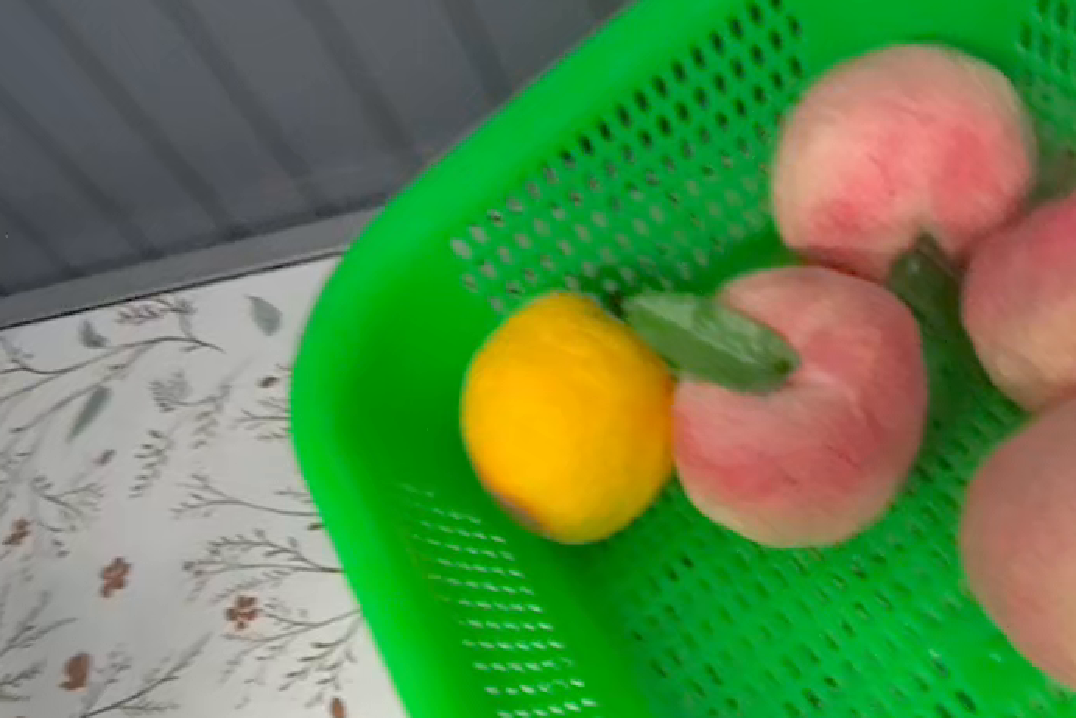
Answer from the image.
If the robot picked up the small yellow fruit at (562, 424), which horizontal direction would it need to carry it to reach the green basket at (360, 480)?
left
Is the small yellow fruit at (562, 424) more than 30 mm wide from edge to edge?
Yes
